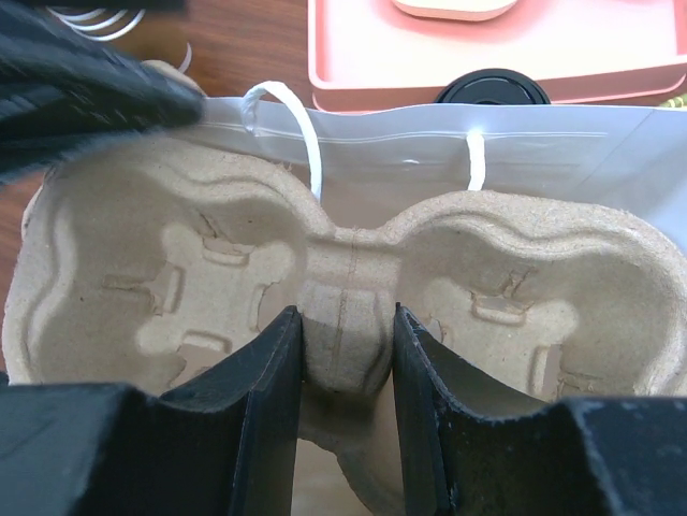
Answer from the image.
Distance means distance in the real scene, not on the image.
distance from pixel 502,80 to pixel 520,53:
12.2 centimeters
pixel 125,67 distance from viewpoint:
10.2 centimeters
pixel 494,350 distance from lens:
16.1 centimeters
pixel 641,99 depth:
37.5 centimeters
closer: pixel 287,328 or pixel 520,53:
pixel 287,328
